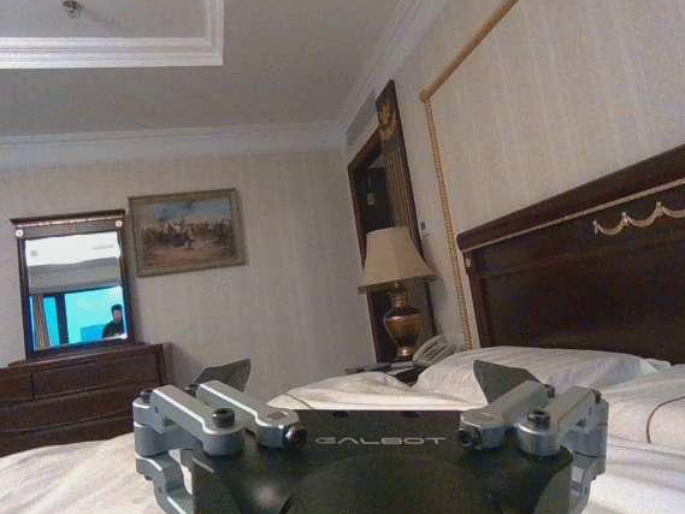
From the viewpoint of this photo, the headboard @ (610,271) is 1.40 m away.
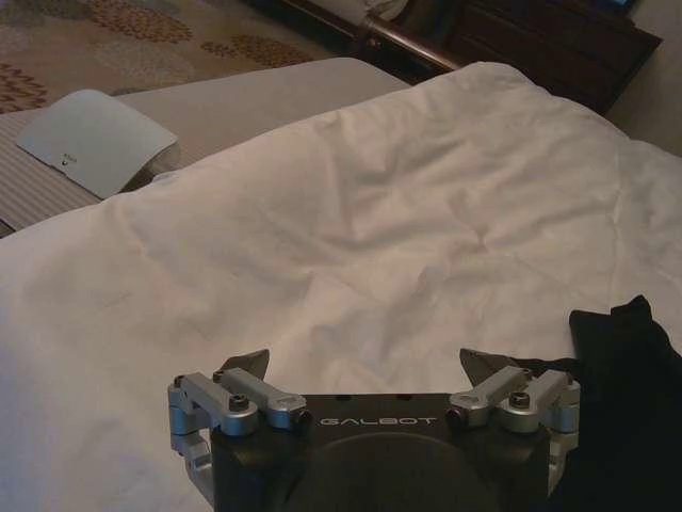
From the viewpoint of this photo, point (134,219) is 0.32 m away.
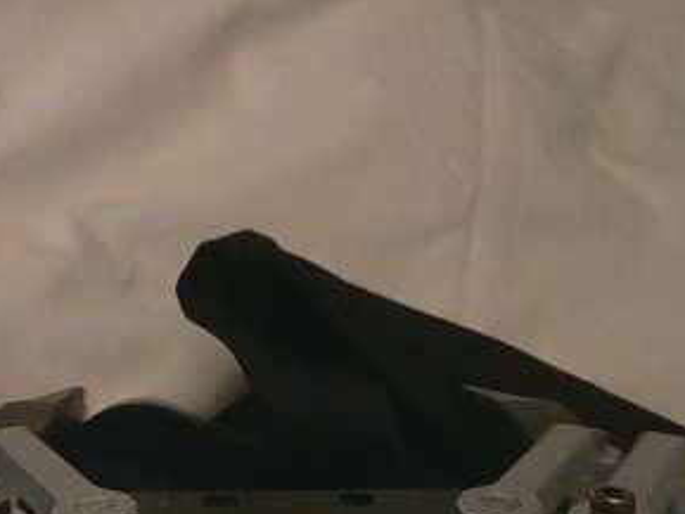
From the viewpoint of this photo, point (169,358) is 0.24 m away.
